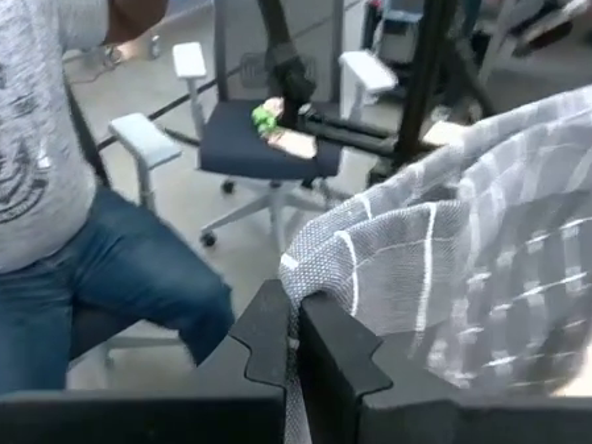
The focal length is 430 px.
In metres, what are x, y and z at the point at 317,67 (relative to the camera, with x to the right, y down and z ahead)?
(0.074, -0.578, 1.624)

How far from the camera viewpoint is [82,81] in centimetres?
313.6

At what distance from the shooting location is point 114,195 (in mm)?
983

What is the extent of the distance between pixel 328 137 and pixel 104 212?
516 mm

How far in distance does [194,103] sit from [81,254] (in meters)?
0.912

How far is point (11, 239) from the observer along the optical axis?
2.274 feet

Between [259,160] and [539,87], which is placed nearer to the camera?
[259,160]

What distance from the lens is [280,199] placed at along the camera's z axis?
1.779 metres

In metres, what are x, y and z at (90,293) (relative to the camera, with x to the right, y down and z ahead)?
(-0.443, 0.153, 0.873)

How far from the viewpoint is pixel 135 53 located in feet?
11.420

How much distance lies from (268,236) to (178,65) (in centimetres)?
76.9

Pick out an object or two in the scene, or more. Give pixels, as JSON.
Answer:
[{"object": "fabric", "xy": [460, 273]}]

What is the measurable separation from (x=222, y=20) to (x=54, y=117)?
110.3cm

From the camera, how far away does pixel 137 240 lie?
903 millimetres

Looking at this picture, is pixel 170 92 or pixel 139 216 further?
pixel 170 92

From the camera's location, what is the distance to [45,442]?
0.109 feet

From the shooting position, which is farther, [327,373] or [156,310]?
[156,310]

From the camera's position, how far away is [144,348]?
4.573ft
